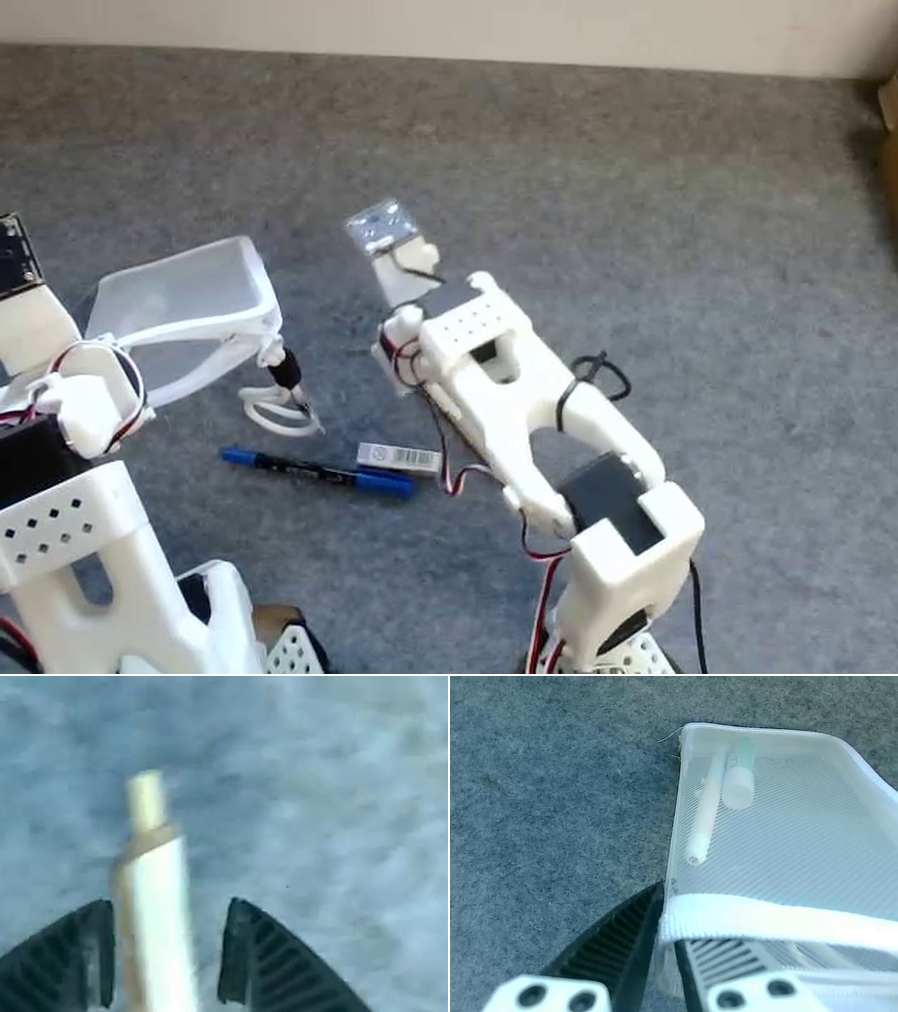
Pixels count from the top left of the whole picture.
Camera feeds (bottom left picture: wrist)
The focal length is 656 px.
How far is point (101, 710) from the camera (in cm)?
13.3
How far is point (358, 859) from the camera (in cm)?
13.7
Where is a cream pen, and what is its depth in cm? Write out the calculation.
Position in the image: (155, 895)
Opposite edges: (122, 963), (193, 956)
Size in pixels = sqrt((193 - 122)^2 + (963 - 956)^2) = 71 px
Physical size ≈ 1.5 cm
Distance = focal length * physical size / size in pixels = 656 * 1.5 / 71 = 13.9 cm
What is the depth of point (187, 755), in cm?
13.4
